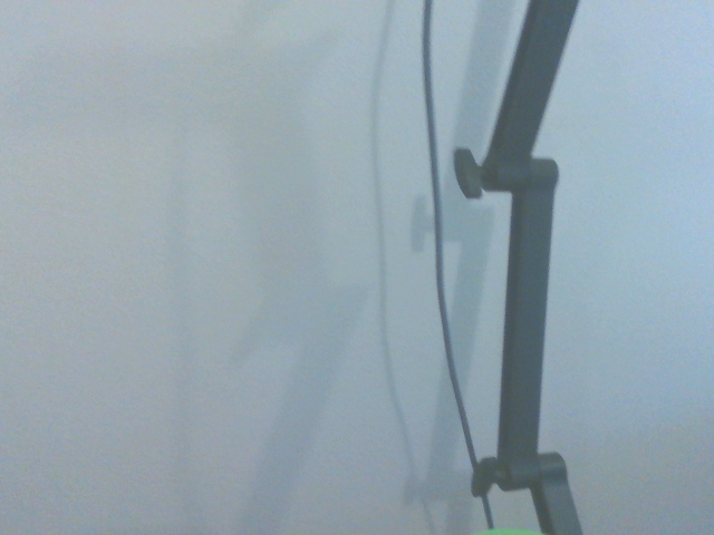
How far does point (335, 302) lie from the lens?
24.41 inches

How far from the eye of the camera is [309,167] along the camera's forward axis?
56.3cm

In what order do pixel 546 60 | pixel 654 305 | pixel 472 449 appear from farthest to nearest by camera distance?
1. pixel 654 305
2. pixel 472 449
3. pixel 546 60

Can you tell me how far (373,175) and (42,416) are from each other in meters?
0.348

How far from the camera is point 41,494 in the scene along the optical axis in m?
0.604

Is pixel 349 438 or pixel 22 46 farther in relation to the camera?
pixel 349 438

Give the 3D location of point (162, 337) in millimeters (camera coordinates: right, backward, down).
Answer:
(-165, -583, 53)

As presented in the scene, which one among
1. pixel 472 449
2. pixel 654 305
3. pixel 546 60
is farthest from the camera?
pixel 654 305

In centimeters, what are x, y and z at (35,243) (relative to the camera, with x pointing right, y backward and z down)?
(-24.5, -52.3, -2.5)

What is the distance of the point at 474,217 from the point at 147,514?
1.365 feet

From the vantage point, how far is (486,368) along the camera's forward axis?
70.3cm

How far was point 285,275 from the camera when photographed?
1.951 ft

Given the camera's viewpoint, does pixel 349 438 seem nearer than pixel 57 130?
No

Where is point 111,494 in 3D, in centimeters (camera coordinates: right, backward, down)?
(-22.2, -62.3, 20.1)

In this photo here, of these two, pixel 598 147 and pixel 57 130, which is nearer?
pixel 57 130

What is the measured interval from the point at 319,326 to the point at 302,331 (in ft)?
0.054

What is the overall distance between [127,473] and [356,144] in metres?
0.362

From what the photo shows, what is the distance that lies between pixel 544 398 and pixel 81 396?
470 millimetres

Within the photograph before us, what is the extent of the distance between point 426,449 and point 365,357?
0.467ft

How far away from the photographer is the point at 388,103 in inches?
22.07

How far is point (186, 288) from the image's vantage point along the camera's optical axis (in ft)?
1.878

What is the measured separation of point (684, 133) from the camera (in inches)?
25.90

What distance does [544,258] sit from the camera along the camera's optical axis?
514 millimetres
